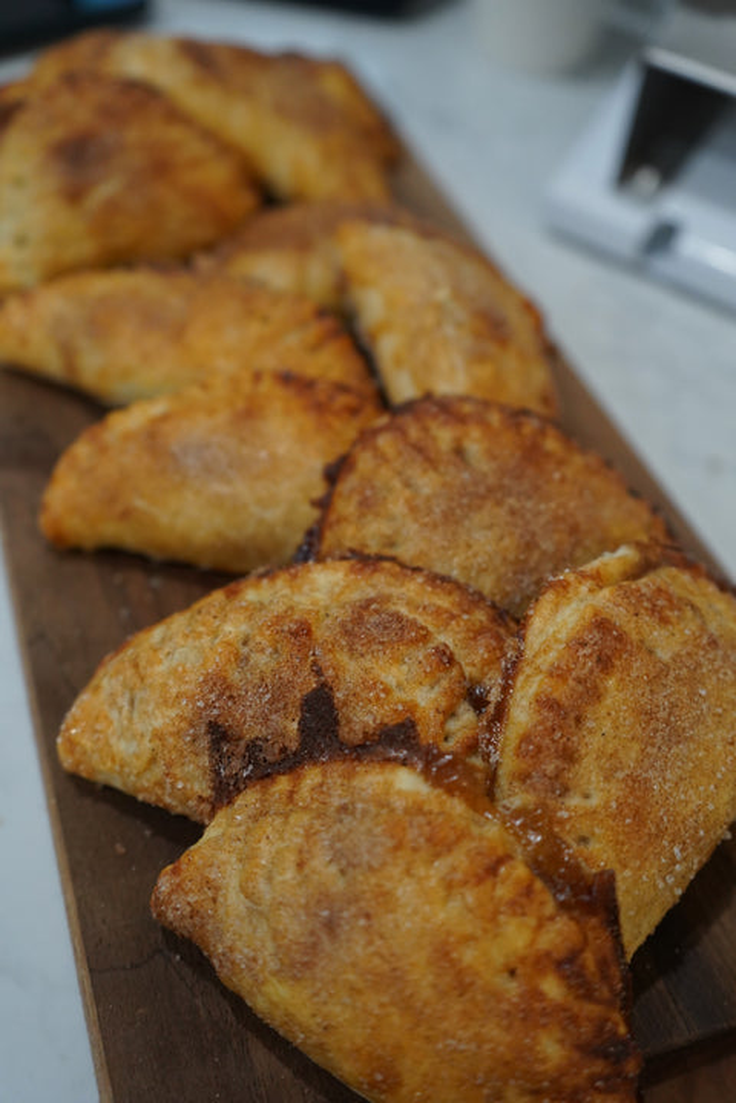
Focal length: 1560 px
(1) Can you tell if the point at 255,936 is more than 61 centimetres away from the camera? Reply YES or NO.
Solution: NO
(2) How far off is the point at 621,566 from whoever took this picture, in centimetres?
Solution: 44.1 centimetres
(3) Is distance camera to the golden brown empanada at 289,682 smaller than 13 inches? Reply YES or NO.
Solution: NO
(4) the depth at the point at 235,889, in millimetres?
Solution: 394 millimetres
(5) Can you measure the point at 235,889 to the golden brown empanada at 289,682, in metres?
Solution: 0.056 metres
